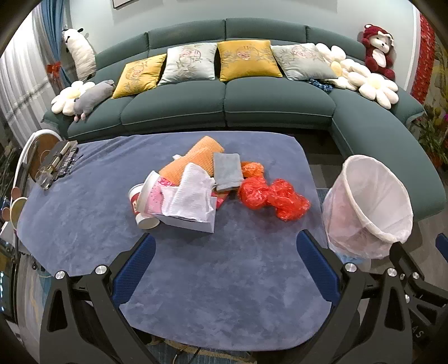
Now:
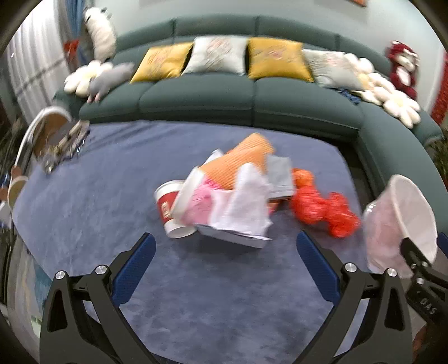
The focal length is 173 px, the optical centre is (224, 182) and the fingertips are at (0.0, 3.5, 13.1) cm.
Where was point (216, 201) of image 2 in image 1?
[165, 195]
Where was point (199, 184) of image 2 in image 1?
[155, 183]
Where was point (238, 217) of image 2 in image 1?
[183, 206]
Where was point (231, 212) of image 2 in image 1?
[176, 202]
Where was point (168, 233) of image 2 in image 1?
[138, 224]
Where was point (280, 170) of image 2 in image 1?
[229, 165]
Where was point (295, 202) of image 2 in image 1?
[240, 191]
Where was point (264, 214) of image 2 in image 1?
[209, 202]
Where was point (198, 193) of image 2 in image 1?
[155, 190]
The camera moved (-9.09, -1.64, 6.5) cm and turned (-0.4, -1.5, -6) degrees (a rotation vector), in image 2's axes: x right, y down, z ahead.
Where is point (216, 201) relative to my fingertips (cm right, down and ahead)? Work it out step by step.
Same point in image 1: (165, 195)
Lens distortion: small
With the camera's turn undone = (165, 195) rotated by (0.4, 1.5, 6) degrees = (169, 188)
Shift in x = 169 − 216 = -47 px
Pixels from centre = 169 − 224 = -55 px
Depth = (focal length × move right − pixels from centre × move ahead) ÷ shift = (173 × (-9.09) − (-55) × 6.5) ÷ (-47) = (-1572.57 − (-357.5)) ÷ (-47) = -1215.07 ÷ (-47) = 25.9 cm
Right of the camera ≈ -1.3 cm
Down from the camera ≈ 3.0 cm
Offset = (right, down, depth) − fingertips = (-1.3, 3.0, 25.9) − (0.0, 3.5, 13.1) = (-1.3, -0.5, 12.8) cm
If I closed now, would that point be between the fingertips? no
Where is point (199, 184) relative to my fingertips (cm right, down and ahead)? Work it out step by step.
Same point in image 1: (155, 183)
Lens distortion: too large to triangulate
Depth ≈ 26.3 cm
Right of the camera = (x − centre x) × depth ÷ focal length = (199 − 224) × 26.3 ÷ 173 = -3.8 cm
Down from the camera = (y − centre y) × depth ÷ focal length = (184 − 182) × 26.3 ÷ 173 = 0.3 cm
Offset = (right, down, depth) − fingertips = (-3.8, 0.3, 26.3) − (0.0, 3.5, 13.1) = (-3.8, -3.2, 13.2) cm
If I closed now, would that point be between the fingertips? no
